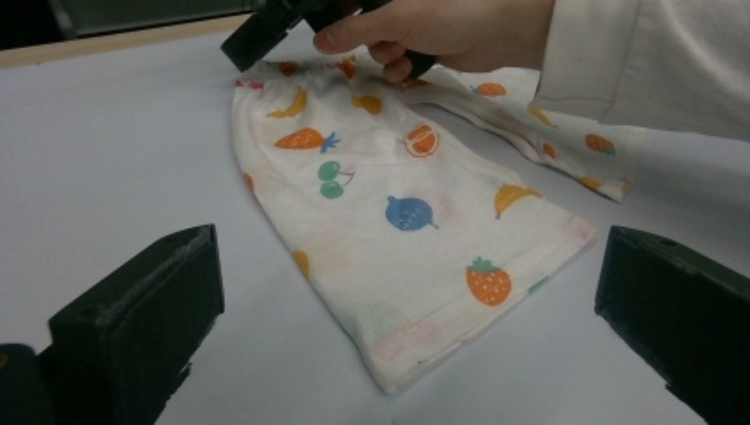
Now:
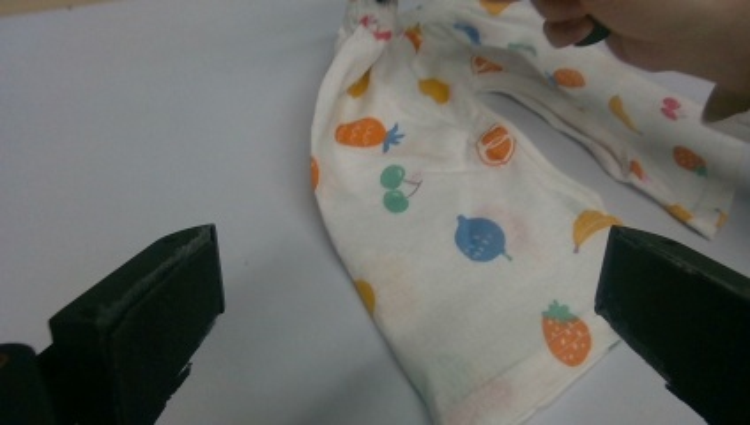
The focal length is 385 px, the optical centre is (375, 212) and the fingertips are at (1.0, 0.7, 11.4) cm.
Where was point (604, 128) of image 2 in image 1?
[520, 123]
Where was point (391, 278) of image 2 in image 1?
[325, 247]
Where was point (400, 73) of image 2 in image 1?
[335, 93]
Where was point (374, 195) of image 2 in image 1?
[311, 186]
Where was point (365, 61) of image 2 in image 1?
[300, 87]
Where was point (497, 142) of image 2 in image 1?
[422, 137]
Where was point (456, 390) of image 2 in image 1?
[383, 330]
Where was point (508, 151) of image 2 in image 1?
[433, 144]
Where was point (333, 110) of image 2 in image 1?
[274, 124]
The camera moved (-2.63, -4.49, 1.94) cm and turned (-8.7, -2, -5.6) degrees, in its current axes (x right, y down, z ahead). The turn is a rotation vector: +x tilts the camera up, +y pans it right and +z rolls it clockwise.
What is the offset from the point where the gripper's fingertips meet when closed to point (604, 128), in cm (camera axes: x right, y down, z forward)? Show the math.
In image 1: (520, 123)
Lens distortion: small
Corrected for the turn = (520, 123) rotated by (8.7, 2, 5.6) degrees = (554, 73)
Disparity in y = 73 - 128 = -55 px
Pixels from centre = 73 - 212 = -139 px
Depth = (focal length × move down - pixels from centre × move ahead) / disparity = (385 × (-4.49) - (-139) × 1.94) / (-55) = (-1728.65 - (-269.66)) / (-55) = -1458.99 / (-55) = 26.5 cm
Right of the camera ≈ 15.9 cm
Down from the camera ≈ -5.9 cm
From the fingertips = (right, down, depth) - fingertips = (15.9, -5.9, 26.5) - (1.0, 0.7, 11.4) = (14.9, -6.6, 15.1) cm
Between the fingers? no
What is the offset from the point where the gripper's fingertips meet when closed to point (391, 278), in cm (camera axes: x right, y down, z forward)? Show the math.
In image 1: (325, 247)
Lens distortion: small
Corrected for the turn = (325, 247) rotated by (8.7, 2, 5.6) degrees = (338, 184)
Disparity in y = 184 - 278 = -94 px
Pixels from centre = 184 - 212 = -28 px
Depth = (focal length × move down - pixels from centre × move ahead) / disparity = (385 × (-4.49) - (-28) × 1.94) / (-94) = (-1728.65 - (-54.32)) / (-94) = -1674.33 / (-94) = 17.8 cm
Right of the camera = (x - centre x) × depth / focal length = (391 - 375) × 17.8 / 385 = 0.7 cm
Down from the camera = (y - centre y) × depth / focal length = (278 - 212) × 17.8 / 385 = 3.1 cm
From the fingertips = (right, down, depth) - fingertips = (0.7, 3.1, 17.8) - (1.0, 0.7, 11.4) = (-0.3, 2.4, 6.4) cm
Between the fingers? no
